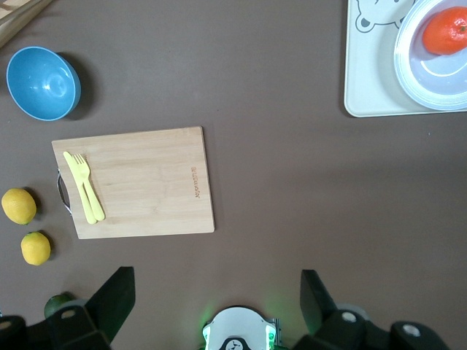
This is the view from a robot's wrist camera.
Width across the wooden cutting board at (149, 182), please. I need it in cm.
=> Approximately 32.1 cm.
